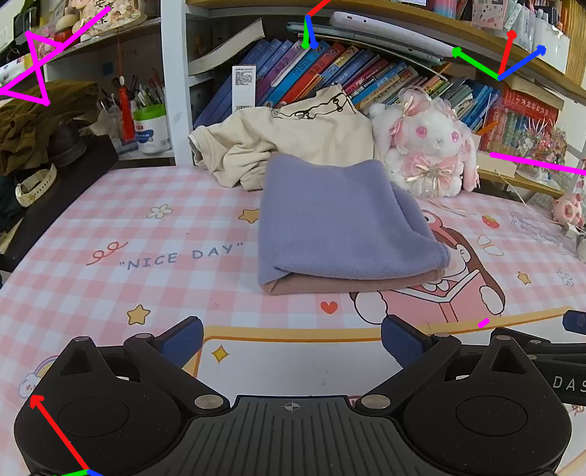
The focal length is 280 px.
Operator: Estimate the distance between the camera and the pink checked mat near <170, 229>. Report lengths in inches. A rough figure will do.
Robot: 14 in
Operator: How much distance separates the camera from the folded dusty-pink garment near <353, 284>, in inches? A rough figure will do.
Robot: 11 in
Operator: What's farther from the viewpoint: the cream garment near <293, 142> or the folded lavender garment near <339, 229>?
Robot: the cream garment
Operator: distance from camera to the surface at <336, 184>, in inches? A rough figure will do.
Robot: 14 in
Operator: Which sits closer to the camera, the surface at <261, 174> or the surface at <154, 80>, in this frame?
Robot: the surface at <261, 174>
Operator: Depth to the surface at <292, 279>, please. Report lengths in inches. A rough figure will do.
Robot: 11 in
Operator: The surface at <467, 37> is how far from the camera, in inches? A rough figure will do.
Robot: 15 in
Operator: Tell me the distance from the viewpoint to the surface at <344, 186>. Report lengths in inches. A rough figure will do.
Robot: 14 in
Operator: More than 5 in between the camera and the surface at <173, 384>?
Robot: nope
